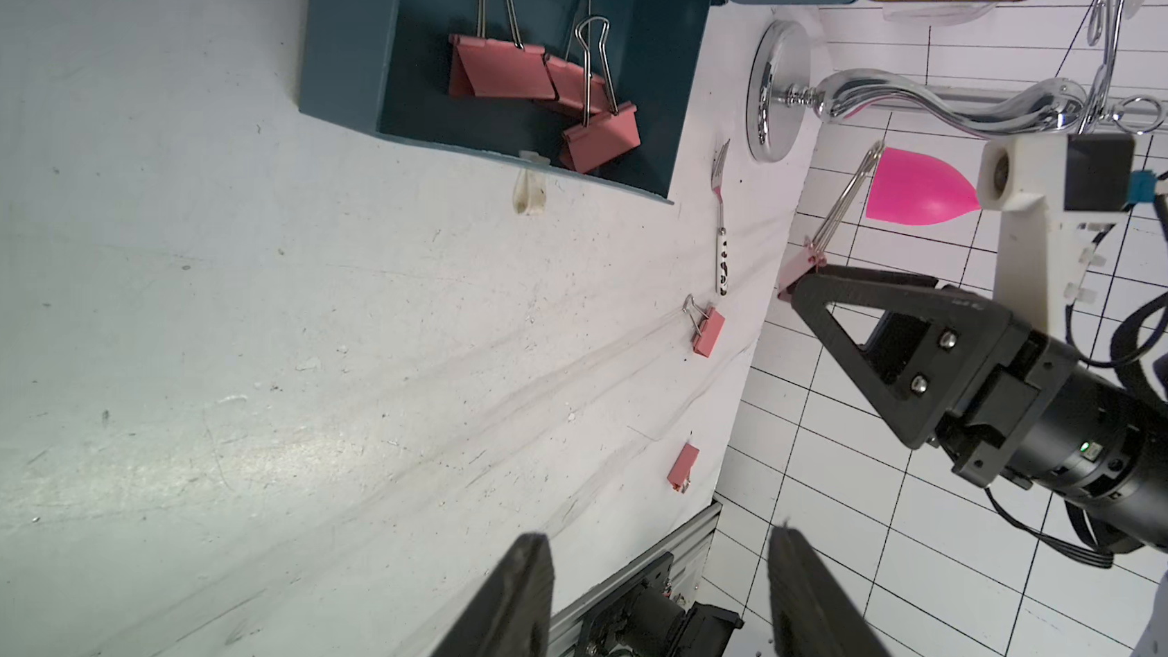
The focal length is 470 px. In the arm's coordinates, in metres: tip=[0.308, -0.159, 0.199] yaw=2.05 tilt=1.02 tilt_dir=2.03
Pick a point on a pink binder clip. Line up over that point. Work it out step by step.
Pink binder clip: at (599, 139)
Going straight down, the gripper lands at: (244, 305)
Error right in the picture ≈ 0.183 m
Error up in the picture ≈ 0.030 m
Picture right, in the arm's axes = (cos(yaw), sin(yaw)) = (cos(2.05), sin(2.05)) = (-0.461, 0.887)
Picture up, in the arm's axes = (-sin(yaw), cos(yaw)) = (-0.887, -0.461)
Move = error right × picture right + error up × picture up = 0.183 × (-0.461, 0.887) + 0.030 × (-0.887, -0.461) = (-0.111, 0.148) m
New position = tip + move = (0.308, -0.159) + (-0.111, 0.148) = (0.197, -0.011) m
Distance to move = √((-0.111)² + 0.148²) = 0.185 m
Lined up to begin with (within 0.02 m)? 0.185 ≥ 0.02, so no
